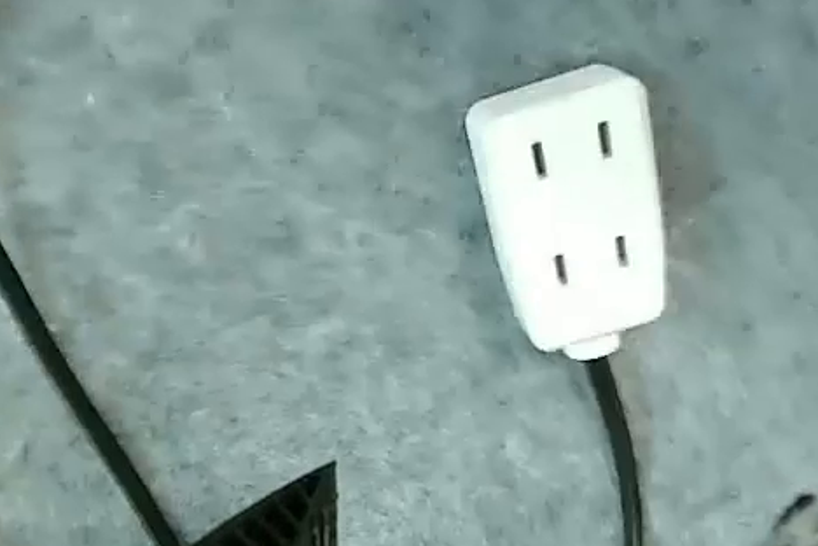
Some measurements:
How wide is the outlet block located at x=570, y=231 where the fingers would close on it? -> roughly 0.031 meters
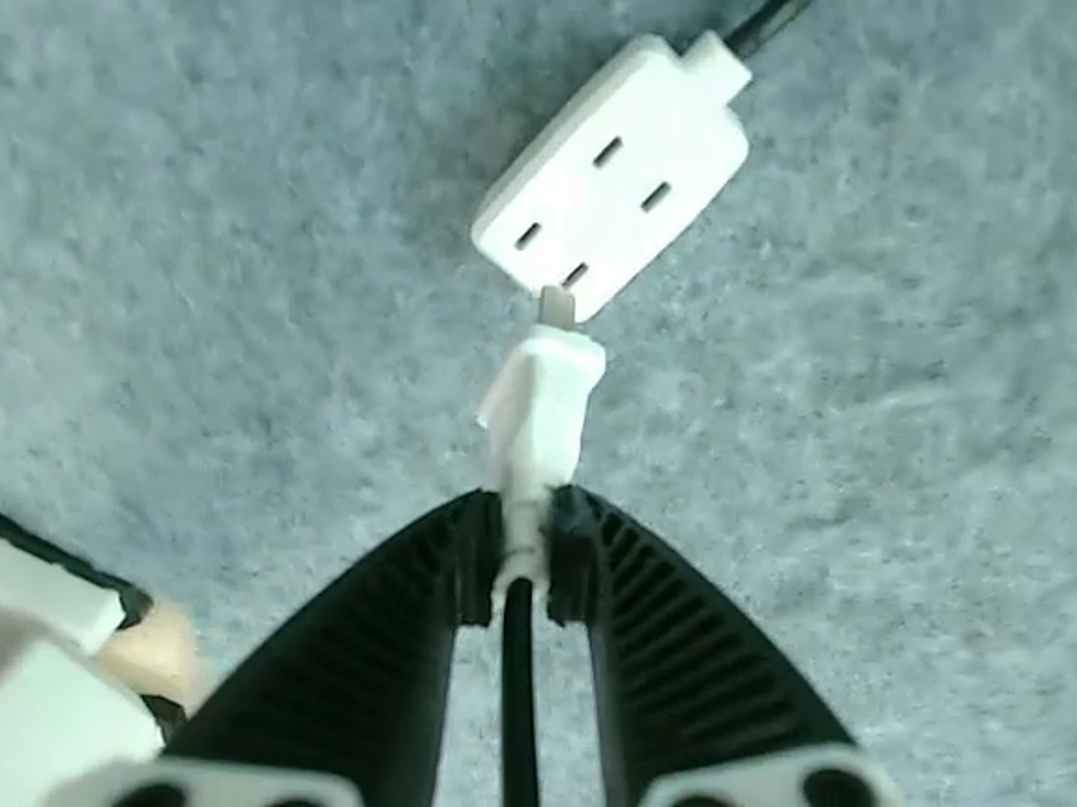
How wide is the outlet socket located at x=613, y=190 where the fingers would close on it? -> roughly 0.031 meters
